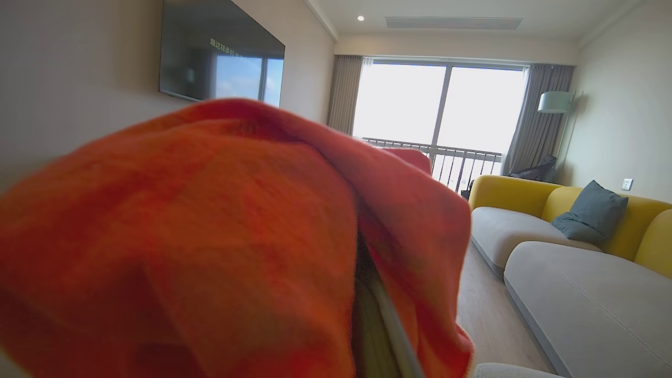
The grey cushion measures 33 cm across.
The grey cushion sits 147 cm from the camera.
